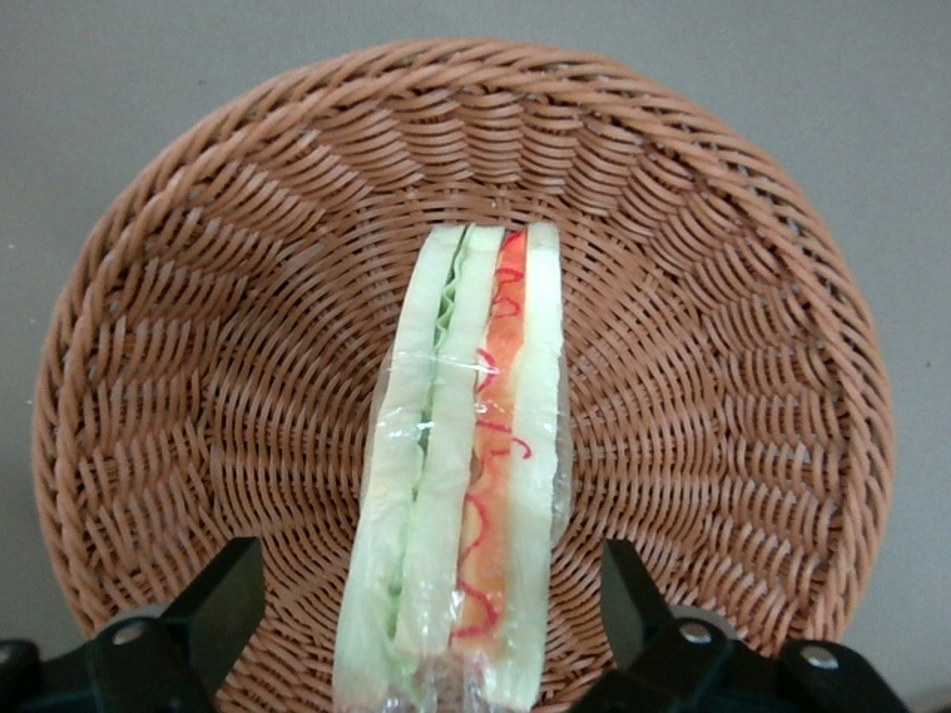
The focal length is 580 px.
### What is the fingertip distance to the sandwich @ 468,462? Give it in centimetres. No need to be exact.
3

